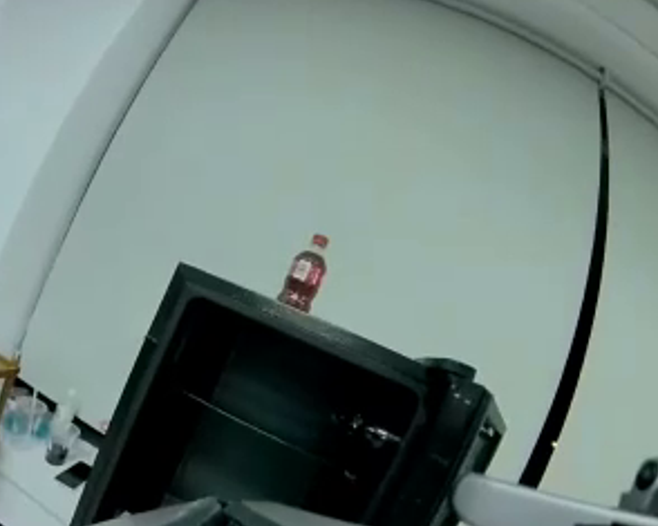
Question: How far back from the lens is the surface at (198, 209)?
Answer: 999 millimeters

Question: I'd like the distance from the camera to the fridge located at (274, 417).
Answer: 628 millimeters

Question: Answer this for the image: the surface at (381, 426) closer to the camera than the surface at (113, 229)?
Answer: yep

Question: Depth of the surface at (271, 77) from the viewer?
Answer: 1164 millimeters

Question: Estimate the distance between the camera and the surface at (283, 368).
Answer: 659 millimeters

Question: Give the 3D distance separating the fridge located at (274, 417) and the surface at (198, 209).
Answer: 678 millimeters

